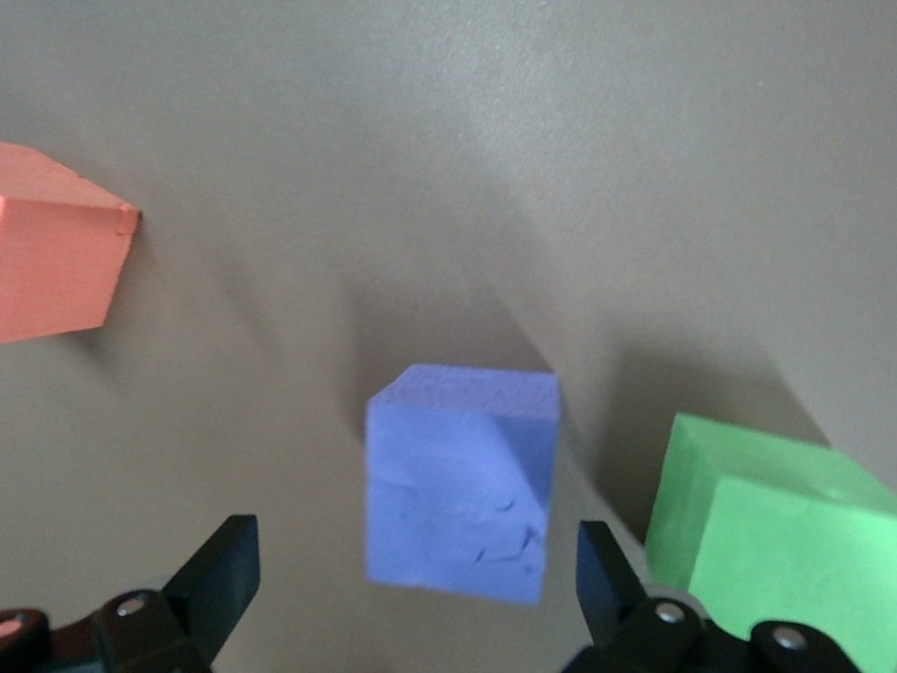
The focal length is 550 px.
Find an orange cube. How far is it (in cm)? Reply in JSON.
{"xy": [56, 253], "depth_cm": 20.6}
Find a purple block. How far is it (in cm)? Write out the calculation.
Pixel: (461, 484)
Opposite edges: (367, 475), (551, 490)
Span in pixels = sqrt((551 - 367)^2 + (490 - 475)^2) = 185 px
Physical span ≈ 5.9 cm
Distance = focal length * physical span / span in pixels = 550 * 5.9 / 185 = 17.5 cm
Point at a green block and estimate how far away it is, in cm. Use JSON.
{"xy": [764, 539], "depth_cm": 15.7}
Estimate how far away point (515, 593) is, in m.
0.174
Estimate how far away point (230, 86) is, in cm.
21.8
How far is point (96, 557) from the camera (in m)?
0.275
